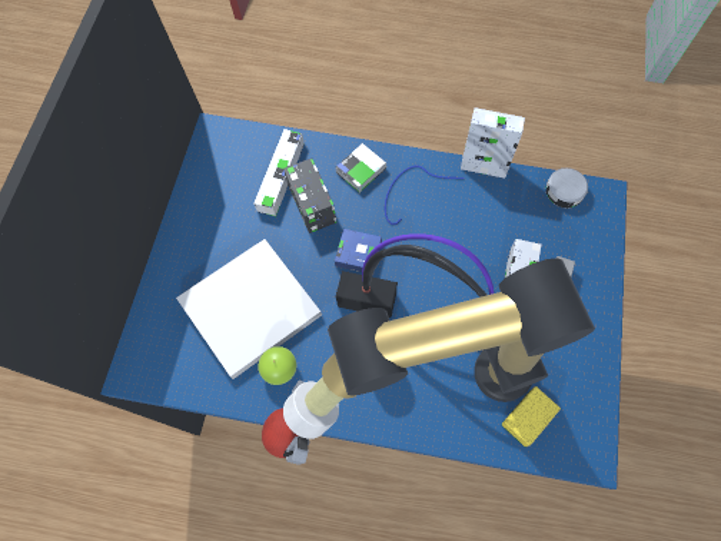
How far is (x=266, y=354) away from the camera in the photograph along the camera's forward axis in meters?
1.125

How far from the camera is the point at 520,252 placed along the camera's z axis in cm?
117.1

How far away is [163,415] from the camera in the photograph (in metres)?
1.498

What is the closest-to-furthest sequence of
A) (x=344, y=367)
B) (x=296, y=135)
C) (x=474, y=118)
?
(x=344, y=367) → (x=474, y=118) → (x=296, y=135)

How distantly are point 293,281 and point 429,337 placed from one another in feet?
1.710

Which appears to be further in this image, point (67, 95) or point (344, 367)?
point (67, 95)

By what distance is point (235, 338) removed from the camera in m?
1.173

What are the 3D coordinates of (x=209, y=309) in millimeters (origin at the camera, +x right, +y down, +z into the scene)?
(-297, 78, 1196)

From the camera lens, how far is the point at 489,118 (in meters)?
1.160

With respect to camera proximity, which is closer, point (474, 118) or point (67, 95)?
point (67, 95)

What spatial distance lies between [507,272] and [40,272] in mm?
828

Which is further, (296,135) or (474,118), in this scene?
(296,135)

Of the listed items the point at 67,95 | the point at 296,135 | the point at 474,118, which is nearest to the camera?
the point at 67,95

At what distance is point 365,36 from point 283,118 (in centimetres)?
48.3

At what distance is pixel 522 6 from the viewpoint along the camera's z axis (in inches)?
92.94

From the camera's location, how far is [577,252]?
124.1 centimetres

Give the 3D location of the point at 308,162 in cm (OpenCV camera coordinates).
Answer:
(-10.8, -22.5, 124.4)

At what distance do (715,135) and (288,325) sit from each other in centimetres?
183.1

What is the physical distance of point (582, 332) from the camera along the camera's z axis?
688 mm

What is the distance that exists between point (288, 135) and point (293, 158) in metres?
0.055

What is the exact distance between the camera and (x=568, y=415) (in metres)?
1.121

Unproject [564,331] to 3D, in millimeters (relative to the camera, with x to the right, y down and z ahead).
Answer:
(232, 69, 666)

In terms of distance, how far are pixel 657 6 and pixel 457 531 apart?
201.8 centimetres
